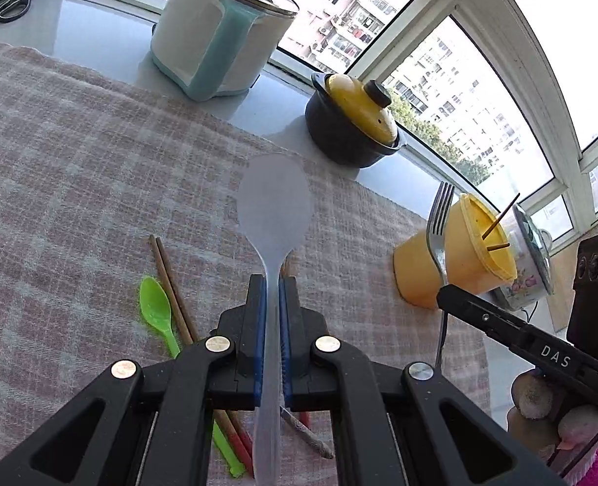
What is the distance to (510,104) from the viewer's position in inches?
23.39

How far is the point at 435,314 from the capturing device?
439 millimetres

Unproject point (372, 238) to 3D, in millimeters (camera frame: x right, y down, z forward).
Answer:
(104, -5, 421)

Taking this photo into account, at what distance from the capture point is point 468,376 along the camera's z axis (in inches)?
16.74

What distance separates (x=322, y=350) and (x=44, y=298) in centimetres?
20.3

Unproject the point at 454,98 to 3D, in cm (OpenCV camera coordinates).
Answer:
(38.8, -33.2, 60.2)

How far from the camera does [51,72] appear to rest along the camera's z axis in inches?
8.52

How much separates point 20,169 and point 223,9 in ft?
0.835

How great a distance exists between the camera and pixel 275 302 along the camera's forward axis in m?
0.120

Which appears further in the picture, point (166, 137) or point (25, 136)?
point (166, 137)

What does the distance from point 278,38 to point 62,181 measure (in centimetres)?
31.0

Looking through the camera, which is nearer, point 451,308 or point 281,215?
point 281,215

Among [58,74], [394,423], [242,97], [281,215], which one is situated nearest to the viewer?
[394,423]

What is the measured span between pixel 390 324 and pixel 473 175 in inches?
28.49

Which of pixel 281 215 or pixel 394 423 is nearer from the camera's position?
pixel 394 423

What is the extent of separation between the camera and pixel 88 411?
5.0cm

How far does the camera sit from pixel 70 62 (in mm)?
238

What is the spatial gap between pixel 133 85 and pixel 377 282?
39.5 centimetres

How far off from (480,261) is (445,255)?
5.0 centimetres

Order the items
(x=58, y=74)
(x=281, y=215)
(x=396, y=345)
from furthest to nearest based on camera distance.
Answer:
(x=396, y=345)
(x=58, y=74)
(x=281, y=215)

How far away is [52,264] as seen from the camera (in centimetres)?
17.0

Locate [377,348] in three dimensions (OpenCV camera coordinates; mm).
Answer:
(93, 125, 334)

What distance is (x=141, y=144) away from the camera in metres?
0.263
